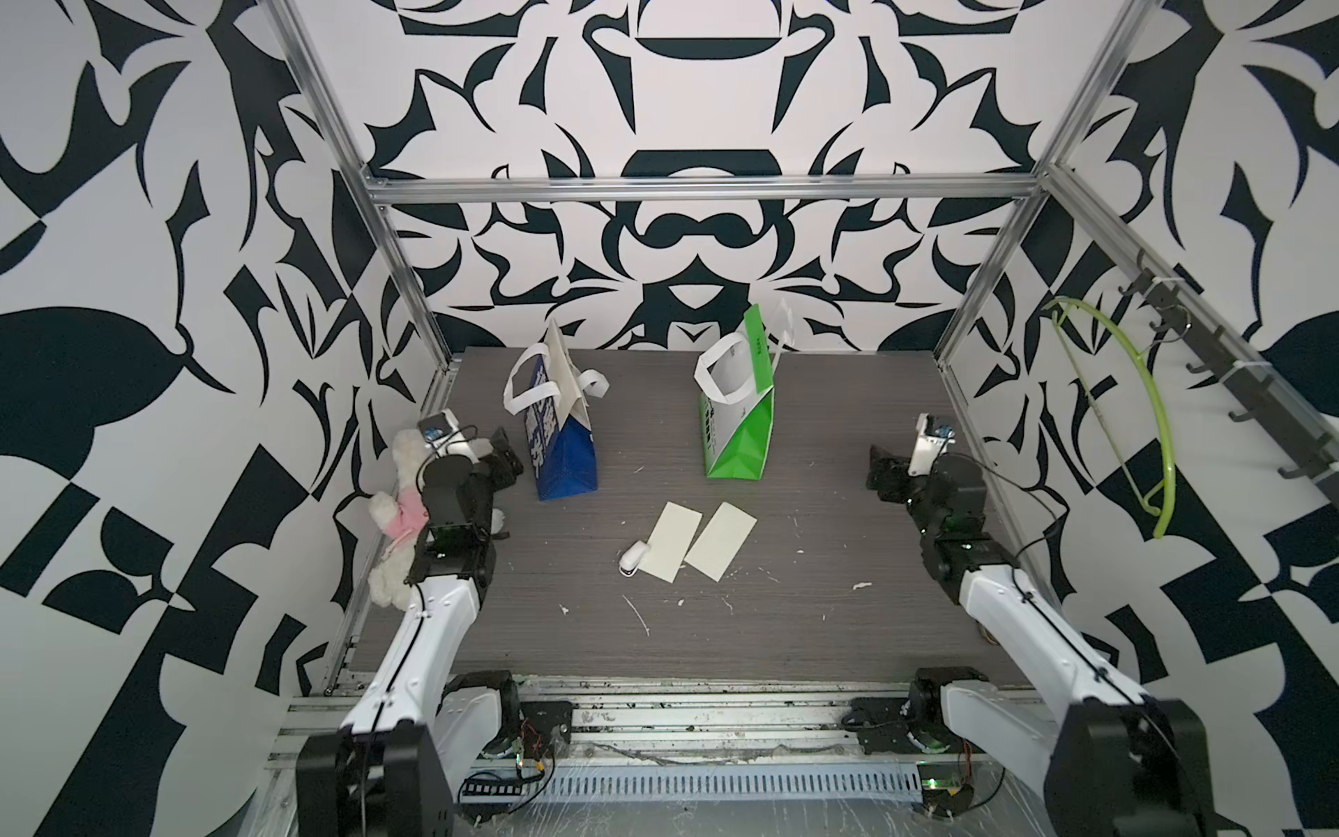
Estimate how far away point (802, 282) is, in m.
1.129
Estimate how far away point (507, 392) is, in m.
0.931
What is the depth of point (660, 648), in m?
0.829
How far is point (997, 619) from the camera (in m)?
0.548
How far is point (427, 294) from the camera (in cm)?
113.9
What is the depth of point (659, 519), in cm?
96.5
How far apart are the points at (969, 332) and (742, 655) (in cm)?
86.6
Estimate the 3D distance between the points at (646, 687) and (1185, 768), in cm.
61.5
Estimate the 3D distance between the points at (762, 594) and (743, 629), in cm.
7.1
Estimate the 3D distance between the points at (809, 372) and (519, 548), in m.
0.733
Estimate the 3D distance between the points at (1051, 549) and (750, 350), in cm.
64.8
